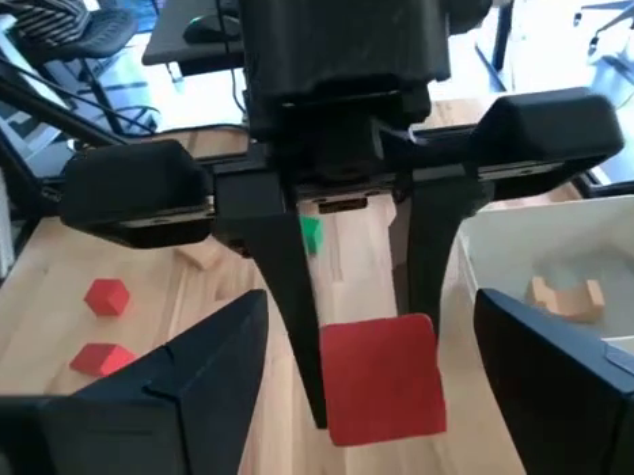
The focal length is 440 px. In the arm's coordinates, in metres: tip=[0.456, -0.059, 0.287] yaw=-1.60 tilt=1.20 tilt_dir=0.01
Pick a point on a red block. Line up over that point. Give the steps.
Red block: at (382, 373)
Spot straight below the gripper: (379, 356)
Gap right in the image ≈ 0.001 m
Gap up in the image ≈ -0.003 m
Image right, in the arm's axes = (cos(yaw), sin(yaw)) = (cos(-1.60), sin(-1.60)) = (-0.029, -1.000)
Image up, in the arm's axes = (-sin(yaw), cos(yaw)) = (1.000, -0.029)
Move = gap right × image right + gap up × image up = 0.001 × (-0.029, -1.000) + (-0.003) × (1.000, -0.029) = (-0.003, -0.001) m
Target = tip + move = (0.456, -0.059) + (-0.003, -0.001) = (0.453, -0.060) m
Length of the move = √((-0.003)² + (-0.001)²) = 0.003 m
Already lined up (within 0.02 m)? 0.003 < 0.02, so yes
